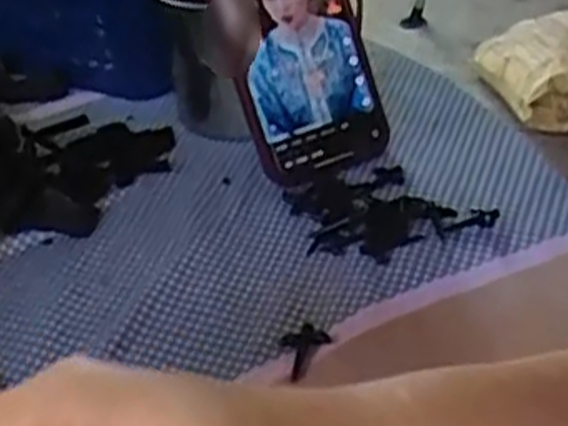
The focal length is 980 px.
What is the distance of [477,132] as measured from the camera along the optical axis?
1.779ft

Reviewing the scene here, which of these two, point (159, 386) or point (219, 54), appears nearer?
point (159, 386)

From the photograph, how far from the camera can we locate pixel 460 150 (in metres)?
0.540

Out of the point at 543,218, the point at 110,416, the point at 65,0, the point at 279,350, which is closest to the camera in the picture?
the point at 110,416

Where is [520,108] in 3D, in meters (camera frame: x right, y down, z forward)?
(0.513, -0.226, 2.127)

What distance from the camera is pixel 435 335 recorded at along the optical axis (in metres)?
0.414

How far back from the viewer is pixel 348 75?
1.807 feet

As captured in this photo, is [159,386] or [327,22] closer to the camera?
[159,386]

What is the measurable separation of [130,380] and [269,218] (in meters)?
0.308

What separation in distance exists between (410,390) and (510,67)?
84.74 inches

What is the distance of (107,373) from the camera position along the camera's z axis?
219mm

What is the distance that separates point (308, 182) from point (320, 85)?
0.180 feet

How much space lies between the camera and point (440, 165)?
0.543 m

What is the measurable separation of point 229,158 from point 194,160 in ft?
0.071

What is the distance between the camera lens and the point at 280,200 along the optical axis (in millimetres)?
532

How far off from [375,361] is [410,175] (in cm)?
15.3

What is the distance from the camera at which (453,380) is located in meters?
0.254

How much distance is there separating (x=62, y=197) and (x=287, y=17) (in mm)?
160

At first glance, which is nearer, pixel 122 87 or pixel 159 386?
pixel 159 386

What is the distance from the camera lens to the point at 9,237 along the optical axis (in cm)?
52.7

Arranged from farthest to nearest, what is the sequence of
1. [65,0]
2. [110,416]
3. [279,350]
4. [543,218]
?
1. [65,0]
2. [543,218]
3. [279,350]
4. [110,416]

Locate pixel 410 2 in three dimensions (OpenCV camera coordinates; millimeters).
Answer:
(376, -627, 2906)

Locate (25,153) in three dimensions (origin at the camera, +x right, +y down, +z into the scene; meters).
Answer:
(-0.150, -0.034, 0.570)
